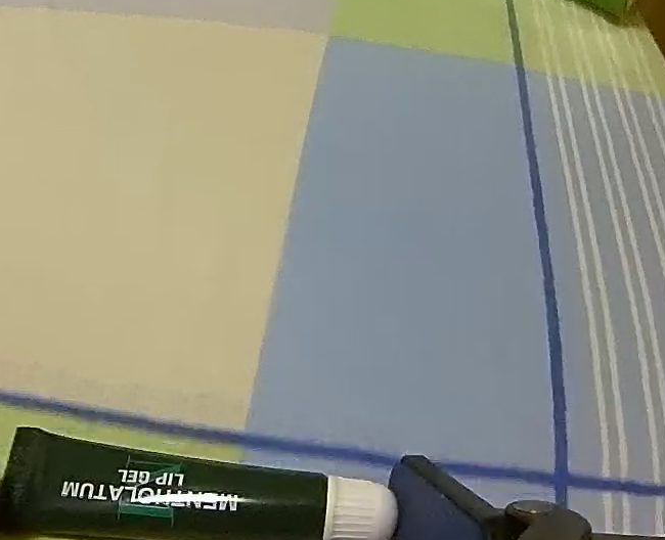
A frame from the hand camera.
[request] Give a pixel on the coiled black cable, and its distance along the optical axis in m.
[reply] I'd need a view that shows the coiled black cable, and this one doesn't.
